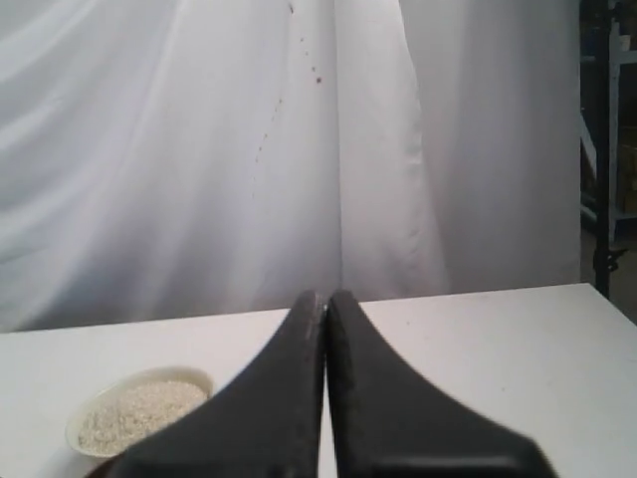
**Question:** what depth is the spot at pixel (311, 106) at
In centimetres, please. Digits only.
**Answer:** 86.4

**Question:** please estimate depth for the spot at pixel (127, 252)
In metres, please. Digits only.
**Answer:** 0.932

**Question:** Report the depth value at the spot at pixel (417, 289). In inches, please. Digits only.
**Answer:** 34.5

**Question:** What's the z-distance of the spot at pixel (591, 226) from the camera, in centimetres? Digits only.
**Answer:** 90.9

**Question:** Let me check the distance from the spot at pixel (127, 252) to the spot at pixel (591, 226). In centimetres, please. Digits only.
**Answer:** 86.3

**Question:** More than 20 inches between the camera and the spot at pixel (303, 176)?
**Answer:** Yep.

